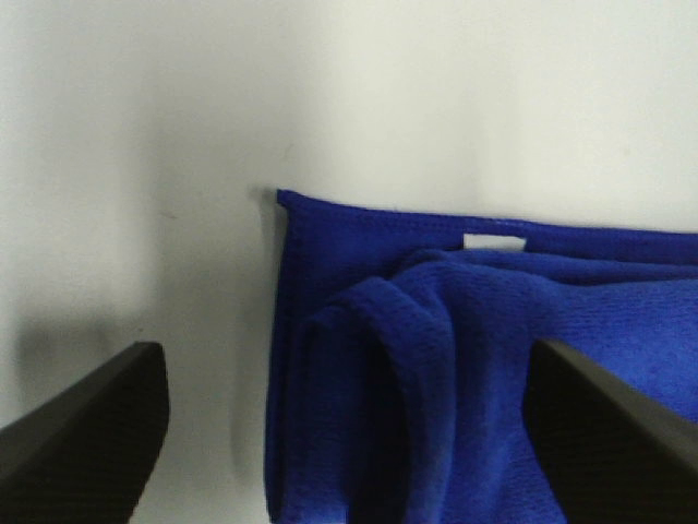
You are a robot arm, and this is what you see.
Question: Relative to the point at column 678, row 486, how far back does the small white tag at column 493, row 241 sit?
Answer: Approximately 4.2 in.

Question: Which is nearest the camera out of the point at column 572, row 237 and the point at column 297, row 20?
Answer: The point at column 297, row 20.

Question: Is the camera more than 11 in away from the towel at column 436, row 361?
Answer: No.

